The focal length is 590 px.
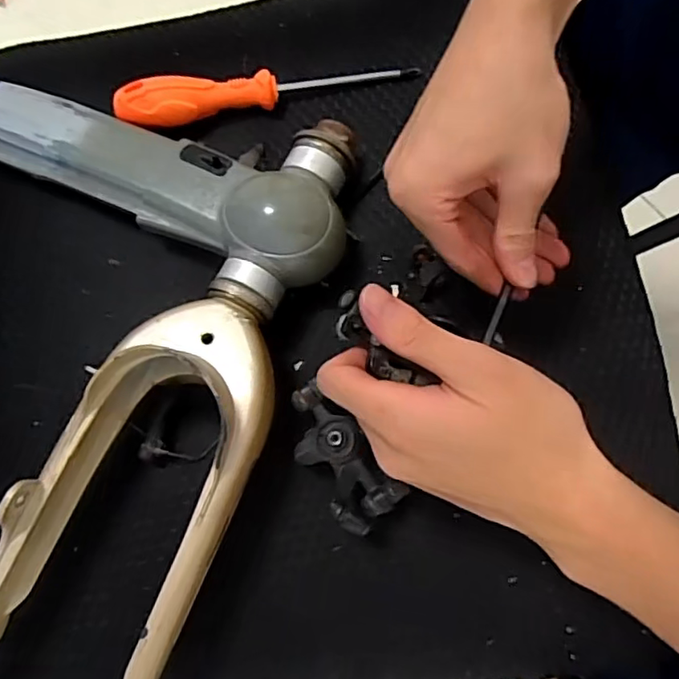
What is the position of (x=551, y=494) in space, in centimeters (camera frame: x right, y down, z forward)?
(8.6, 6.2, 24.0)

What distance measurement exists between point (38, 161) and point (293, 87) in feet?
0.57

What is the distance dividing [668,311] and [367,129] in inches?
26.63

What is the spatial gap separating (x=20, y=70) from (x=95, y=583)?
1.180ft

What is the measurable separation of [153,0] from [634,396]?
3.285 ft

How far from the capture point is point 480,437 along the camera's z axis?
242 mm

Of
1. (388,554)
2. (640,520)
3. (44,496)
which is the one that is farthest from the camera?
(388,554)

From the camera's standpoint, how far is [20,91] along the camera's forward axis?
39.3 centimetres

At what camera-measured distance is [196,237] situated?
354 millimetres

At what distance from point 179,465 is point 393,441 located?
16.2cm

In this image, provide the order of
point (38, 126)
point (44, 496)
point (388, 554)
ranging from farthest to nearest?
1. point (38, 126)
2. point (388, 554)
3. point (44, 496)

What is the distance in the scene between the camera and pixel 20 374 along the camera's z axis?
380 millimetres

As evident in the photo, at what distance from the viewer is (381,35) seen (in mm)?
409

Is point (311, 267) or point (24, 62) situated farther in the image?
point (24, 62)

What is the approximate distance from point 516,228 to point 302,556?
0.21 meters

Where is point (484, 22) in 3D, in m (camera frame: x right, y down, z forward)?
(0.060, -0.131, 0.239)

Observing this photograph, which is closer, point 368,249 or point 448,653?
point 448,653

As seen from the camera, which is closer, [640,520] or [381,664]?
[640,520]

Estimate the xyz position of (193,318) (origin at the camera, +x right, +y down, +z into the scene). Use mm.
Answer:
(-80, -12, 324)

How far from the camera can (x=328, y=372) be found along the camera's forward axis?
0.904 ft

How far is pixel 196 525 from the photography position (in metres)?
0.30

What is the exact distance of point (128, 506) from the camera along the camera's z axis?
1.172 ft

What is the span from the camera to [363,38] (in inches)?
16.15
